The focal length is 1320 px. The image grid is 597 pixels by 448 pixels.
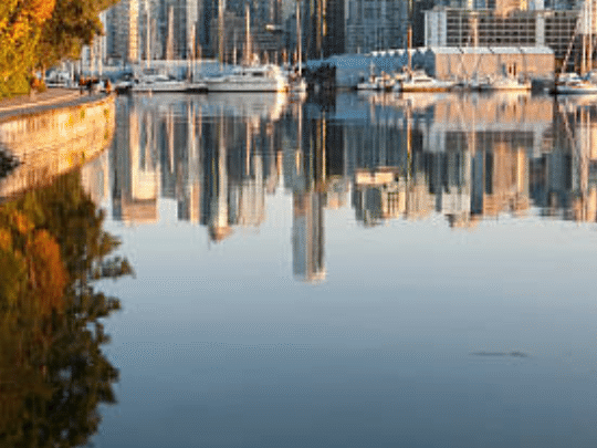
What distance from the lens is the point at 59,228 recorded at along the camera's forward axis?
2978cm

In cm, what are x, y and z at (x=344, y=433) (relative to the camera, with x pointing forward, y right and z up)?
(1362, 46, -212)

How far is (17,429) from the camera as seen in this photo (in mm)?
13452

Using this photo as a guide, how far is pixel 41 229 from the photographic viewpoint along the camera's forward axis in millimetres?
29265

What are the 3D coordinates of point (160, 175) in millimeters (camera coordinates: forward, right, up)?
(45628, -4765, 1684)

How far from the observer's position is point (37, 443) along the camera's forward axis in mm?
13037

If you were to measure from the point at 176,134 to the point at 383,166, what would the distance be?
23924mm

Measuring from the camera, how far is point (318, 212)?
34.3 meters

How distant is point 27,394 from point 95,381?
1.01 metres

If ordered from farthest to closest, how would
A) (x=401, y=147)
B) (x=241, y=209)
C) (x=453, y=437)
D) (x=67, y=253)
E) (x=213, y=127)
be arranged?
1. (x=213, y=127)
2. (x=401, y=147)
3. (x=241, y=209)
4. (x=67, y=253)
5. (x=453, y=437)

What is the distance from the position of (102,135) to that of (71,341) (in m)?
50.4

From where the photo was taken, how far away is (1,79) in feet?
250

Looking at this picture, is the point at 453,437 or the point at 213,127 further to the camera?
the point at 213,127

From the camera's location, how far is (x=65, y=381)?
15.5m

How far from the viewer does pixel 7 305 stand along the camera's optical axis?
20.1 metres

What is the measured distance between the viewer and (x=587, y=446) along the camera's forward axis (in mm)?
13432

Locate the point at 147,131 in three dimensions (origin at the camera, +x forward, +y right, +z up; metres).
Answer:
(74.64, -8.56, 5.28)

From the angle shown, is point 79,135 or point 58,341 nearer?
point 58,341

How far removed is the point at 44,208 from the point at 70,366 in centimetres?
1761

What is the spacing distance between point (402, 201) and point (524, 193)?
4569mm

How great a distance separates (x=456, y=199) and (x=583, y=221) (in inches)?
224

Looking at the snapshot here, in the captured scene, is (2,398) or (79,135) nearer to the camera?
(2,398)

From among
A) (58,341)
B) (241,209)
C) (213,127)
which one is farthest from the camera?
(213,127)
